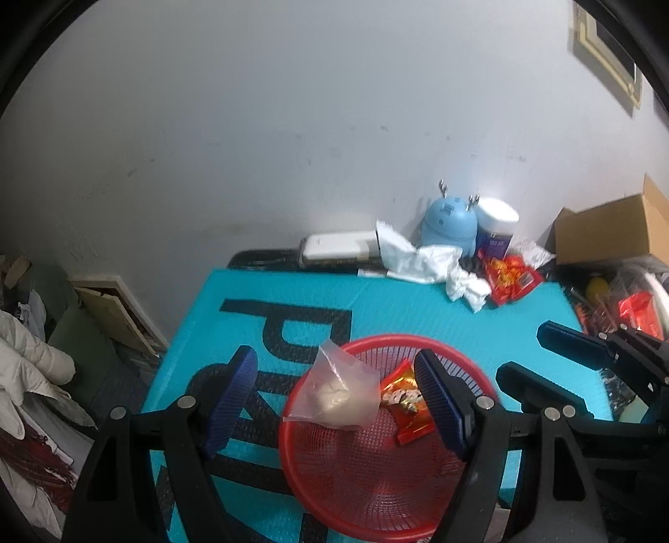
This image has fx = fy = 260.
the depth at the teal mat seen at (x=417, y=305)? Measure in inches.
12.7 in
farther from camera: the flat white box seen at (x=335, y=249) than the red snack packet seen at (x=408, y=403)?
Yes
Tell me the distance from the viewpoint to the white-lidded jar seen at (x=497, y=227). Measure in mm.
318 mm
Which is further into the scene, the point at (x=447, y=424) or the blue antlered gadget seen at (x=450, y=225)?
The blue antlered gadget seen at (x=450, y=225)
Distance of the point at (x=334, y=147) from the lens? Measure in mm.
330 mm
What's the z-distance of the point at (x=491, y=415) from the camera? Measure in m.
0.063 m
